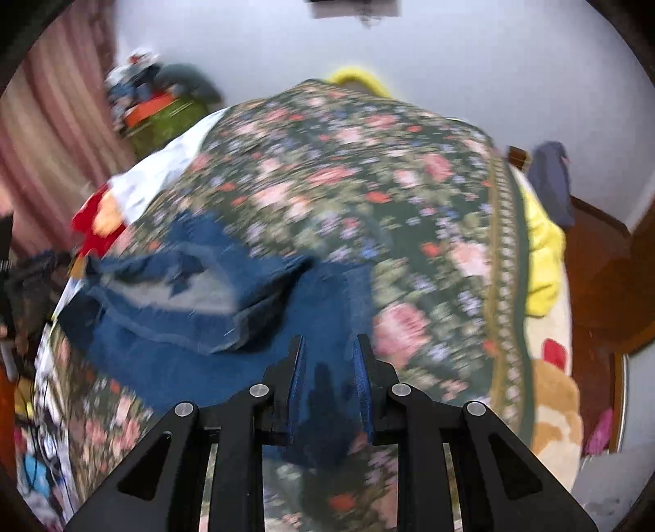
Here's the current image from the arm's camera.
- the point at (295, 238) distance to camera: 26.9 centimeters
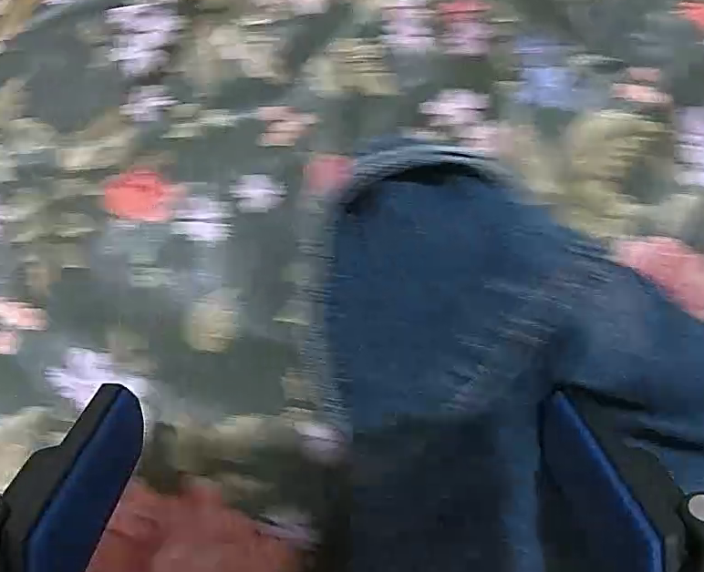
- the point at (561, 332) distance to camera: 10.3 centimeters
